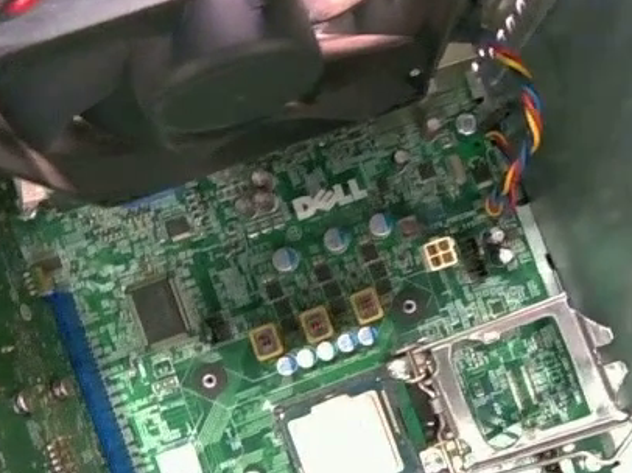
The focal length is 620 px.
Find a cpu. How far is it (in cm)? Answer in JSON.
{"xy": [343, 445], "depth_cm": 21.3}
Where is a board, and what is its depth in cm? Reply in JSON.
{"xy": [228, 338], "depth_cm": 21.7}
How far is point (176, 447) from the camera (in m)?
0.214
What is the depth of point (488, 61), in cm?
22.5
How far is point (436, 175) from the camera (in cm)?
22.7
